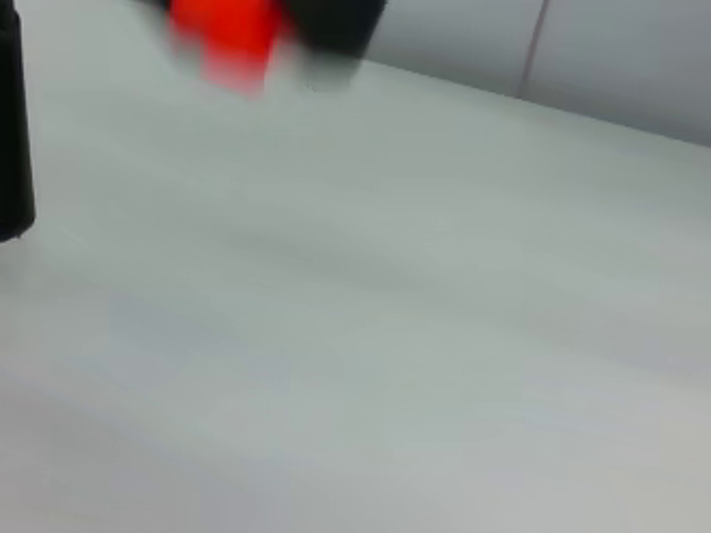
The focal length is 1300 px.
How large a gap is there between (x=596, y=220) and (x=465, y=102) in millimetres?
160

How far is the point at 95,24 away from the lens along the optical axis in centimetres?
78.9

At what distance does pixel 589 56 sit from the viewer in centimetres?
84.9

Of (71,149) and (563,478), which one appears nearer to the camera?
(563,478)

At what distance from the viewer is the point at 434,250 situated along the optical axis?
1.966ft

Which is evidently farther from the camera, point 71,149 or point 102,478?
point 71,149

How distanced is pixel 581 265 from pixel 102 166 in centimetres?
22.7

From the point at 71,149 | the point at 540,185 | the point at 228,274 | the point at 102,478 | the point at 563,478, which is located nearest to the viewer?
the point at 102,478

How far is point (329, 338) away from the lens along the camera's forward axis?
0.502 meters

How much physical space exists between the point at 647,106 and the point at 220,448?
0.517 metres

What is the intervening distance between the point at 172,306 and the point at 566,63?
43.6cm

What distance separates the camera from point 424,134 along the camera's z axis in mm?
736

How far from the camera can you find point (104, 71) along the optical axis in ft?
2.349

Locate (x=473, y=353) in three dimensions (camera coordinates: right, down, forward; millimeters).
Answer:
(46, 34, 519)

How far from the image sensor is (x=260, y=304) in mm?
515

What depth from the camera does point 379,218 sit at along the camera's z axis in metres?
0.617

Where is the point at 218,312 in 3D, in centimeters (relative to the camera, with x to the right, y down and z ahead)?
(-5.3, 1.8, 50.1)

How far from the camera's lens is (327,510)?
40.6cm

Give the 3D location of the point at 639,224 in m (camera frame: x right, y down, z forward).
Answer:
(0.143, -0.022, 0.683)

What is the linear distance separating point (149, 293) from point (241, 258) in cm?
5.7

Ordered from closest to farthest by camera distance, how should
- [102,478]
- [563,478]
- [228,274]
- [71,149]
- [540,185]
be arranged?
[102,478] < [563,478] < [228,274] < [71,149] < [540,185]

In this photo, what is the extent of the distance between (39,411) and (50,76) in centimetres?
32.0

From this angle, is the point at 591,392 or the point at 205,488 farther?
the point at 591,392
